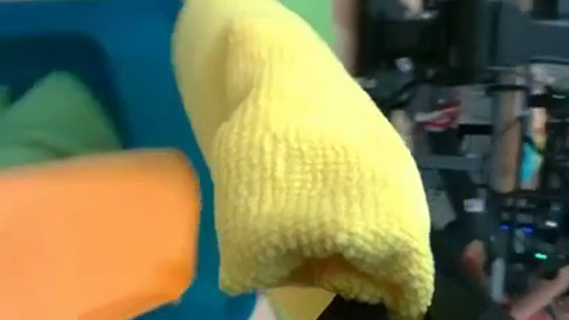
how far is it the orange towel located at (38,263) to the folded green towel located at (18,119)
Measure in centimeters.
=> About 8.1cm, straight-line.
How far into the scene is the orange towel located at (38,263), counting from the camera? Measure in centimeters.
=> 18.2cm from the camera.
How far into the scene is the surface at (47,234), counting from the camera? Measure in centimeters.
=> The surface at (47,234) sits about 18.5cm away.
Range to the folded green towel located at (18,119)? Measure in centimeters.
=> 23.0cm or so.
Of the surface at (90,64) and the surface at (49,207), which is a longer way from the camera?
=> That would be the surface at (90,64).
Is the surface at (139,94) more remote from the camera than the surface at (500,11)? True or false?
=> False.
